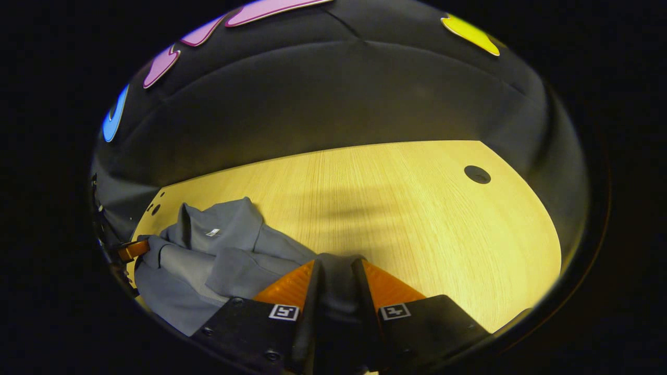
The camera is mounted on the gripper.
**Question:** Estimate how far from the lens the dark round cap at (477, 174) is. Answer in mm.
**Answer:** About 213 millimeters.

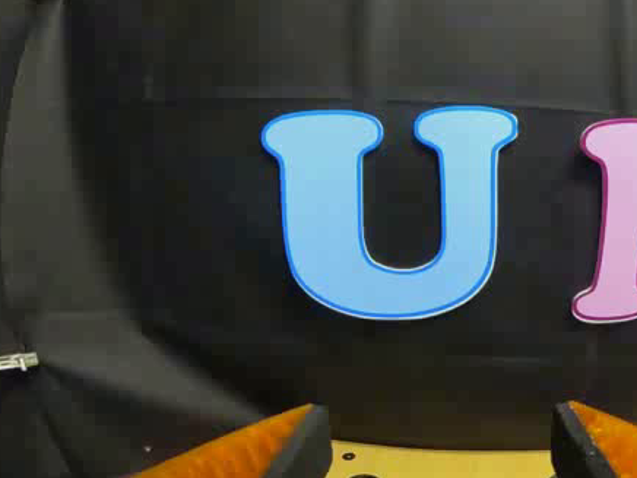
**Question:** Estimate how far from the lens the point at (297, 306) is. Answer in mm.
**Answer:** About 668 millimeters.

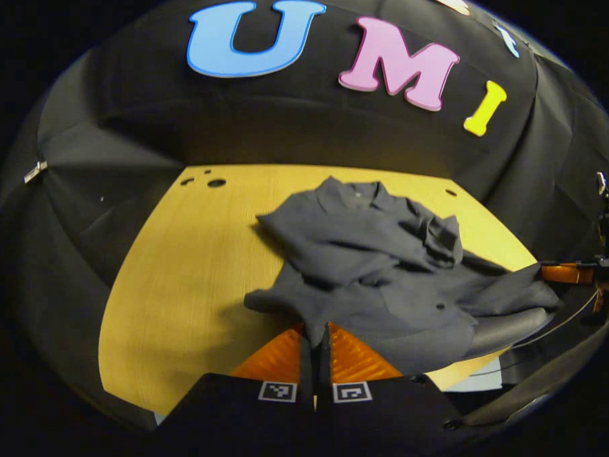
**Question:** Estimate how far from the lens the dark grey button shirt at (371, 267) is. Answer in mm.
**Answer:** About 306 millimeters.

